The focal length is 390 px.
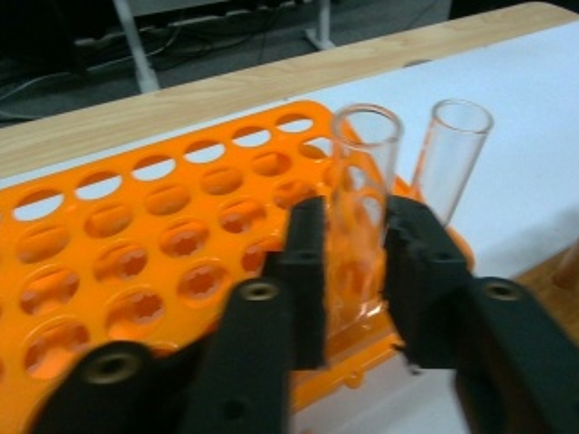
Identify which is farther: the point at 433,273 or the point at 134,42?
the point at 134,42

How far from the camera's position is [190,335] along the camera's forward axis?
0.115 m

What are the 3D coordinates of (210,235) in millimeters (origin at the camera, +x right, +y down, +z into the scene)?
(-28, 7, 145)

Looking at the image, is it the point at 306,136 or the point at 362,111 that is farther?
the point at 306,136

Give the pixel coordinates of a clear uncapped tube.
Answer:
(362, 181)

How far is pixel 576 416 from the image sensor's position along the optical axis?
0.044m

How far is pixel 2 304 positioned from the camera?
13.1 centimetres

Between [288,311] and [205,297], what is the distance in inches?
2.84

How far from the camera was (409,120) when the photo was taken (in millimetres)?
272

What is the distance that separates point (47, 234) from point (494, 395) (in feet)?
0.505

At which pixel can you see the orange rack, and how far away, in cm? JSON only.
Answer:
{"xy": [120, 263], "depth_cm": 14.1}

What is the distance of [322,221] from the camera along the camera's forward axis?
0.300 feet

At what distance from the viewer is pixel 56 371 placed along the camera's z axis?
11.8cm

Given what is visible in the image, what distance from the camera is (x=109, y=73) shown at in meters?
1.662

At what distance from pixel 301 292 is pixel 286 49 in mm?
1818

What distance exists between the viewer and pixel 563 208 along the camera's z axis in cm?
20.7

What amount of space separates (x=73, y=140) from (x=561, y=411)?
1.094 ft

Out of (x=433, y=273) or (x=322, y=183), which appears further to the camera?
(x=322, y=183)

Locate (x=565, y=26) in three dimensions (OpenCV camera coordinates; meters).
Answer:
(0.275, -0.191, 0.369)
